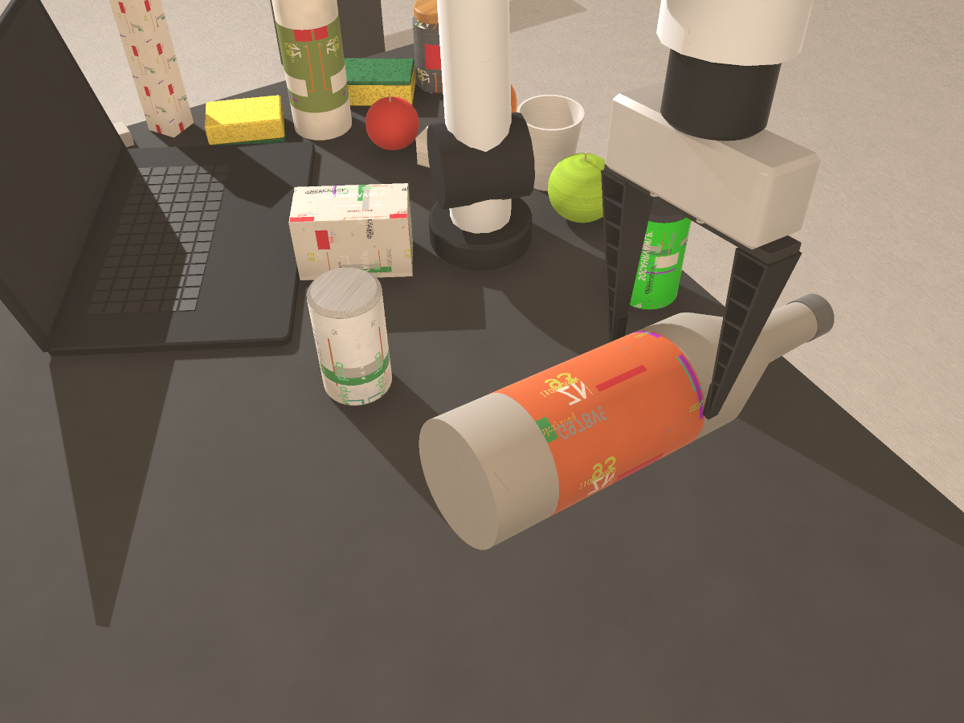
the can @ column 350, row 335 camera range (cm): 80
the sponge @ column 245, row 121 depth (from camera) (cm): 116
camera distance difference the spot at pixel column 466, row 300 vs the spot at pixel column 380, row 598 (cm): 24
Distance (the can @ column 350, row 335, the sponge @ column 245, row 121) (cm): 49
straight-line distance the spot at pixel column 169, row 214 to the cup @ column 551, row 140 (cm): 45
